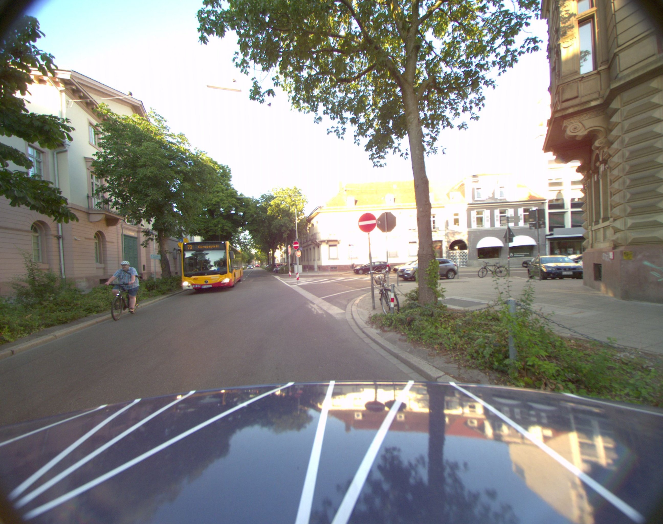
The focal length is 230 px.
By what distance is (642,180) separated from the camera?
17.0 ft

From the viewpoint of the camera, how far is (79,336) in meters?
6.13

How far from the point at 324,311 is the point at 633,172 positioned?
27.0 ft

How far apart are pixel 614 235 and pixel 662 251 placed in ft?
3.49

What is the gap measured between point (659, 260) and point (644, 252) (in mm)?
298

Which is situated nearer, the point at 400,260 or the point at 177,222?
the point at 177,222

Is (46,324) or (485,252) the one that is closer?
(46,324)

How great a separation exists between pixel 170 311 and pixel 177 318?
5.75 ft

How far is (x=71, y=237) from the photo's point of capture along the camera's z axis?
14597 millimetres

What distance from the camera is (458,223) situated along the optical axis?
35.3 metres

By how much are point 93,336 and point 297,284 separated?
11445mm

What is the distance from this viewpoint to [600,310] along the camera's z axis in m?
5.36

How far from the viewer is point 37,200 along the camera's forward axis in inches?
230

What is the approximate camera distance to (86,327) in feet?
22.2

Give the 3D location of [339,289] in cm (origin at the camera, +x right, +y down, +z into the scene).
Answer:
(40, 142, 1340)

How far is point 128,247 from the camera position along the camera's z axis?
22259 mm

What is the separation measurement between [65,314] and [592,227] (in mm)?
17295

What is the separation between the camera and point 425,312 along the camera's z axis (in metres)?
4.97

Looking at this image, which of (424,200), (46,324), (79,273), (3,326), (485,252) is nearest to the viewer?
(424,200)

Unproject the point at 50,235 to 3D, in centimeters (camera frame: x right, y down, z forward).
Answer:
(-1677, -173, 1382)

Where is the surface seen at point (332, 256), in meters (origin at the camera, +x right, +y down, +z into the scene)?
(-0.08, -1.12, 32.39)

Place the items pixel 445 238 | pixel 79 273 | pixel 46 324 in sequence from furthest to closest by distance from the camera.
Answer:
pixel 445 238 → pixel 79 273 → pixel 46 324

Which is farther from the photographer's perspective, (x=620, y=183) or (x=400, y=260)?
(x=400, y=260)
